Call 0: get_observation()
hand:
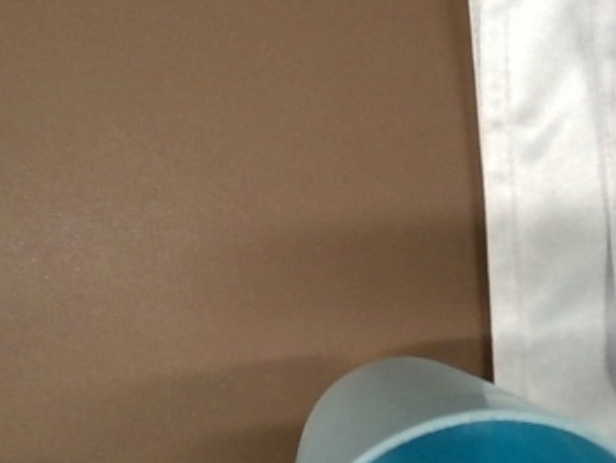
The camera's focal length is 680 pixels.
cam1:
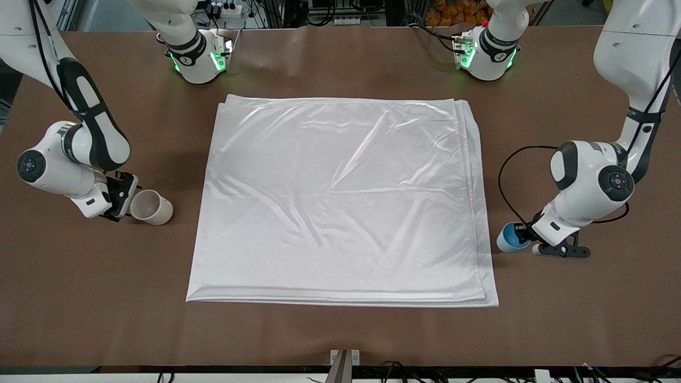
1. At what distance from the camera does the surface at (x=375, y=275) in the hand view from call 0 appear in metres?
0.226 m
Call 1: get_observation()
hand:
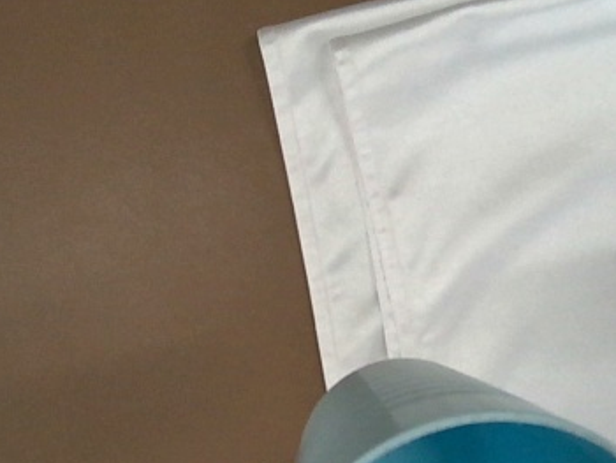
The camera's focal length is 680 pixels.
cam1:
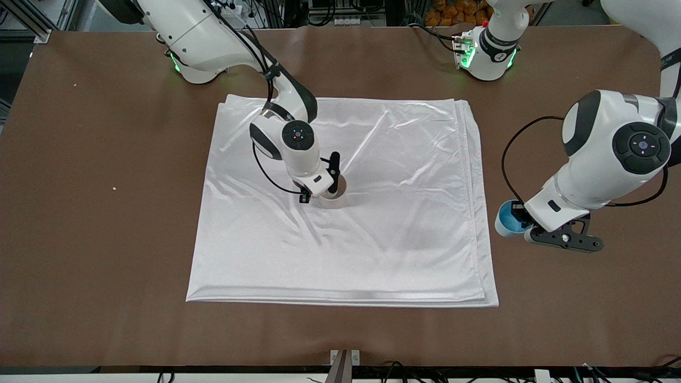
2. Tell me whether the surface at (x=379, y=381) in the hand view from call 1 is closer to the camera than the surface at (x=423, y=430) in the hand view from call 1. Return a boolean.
false
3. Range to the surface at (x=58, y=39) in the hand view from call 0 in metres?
0.231 m
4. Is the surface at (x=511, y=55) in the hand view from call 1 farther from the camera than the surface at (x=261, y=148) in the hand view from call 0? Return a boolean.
true
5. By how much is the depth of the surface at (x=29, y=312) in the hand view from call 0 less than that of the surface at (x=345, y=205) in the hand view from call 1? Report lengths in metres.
0.193 m
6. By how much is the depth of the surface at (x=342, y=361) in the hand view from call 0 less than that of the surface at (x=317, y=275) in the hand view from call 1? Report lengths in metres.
0.199 m
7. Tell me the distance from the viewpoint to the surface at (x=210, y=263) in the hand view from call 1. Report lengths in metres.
0.433 m
